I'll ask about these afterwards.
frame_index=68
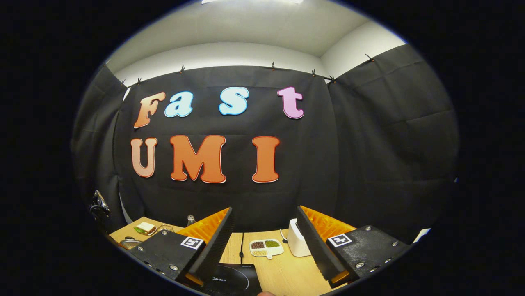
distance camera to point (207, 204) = 613 millimeters.
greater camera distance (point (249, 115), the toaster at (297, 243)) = Point (249, 115).
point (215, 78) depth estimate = 695 millimeters.
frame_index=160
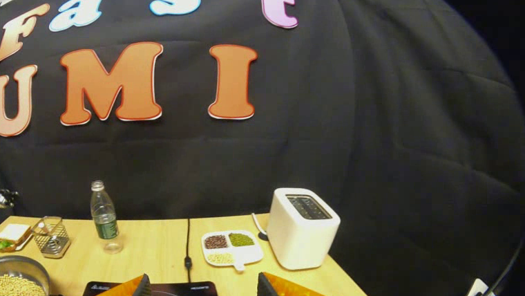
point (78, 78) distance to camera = 435 millimeters.
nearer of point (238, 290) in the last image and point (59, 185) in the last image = Point (238, 290) in the last image.
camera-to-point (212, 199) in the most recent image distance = 711 millimeters.
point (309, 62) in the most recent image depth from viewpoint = 743 millimeters.
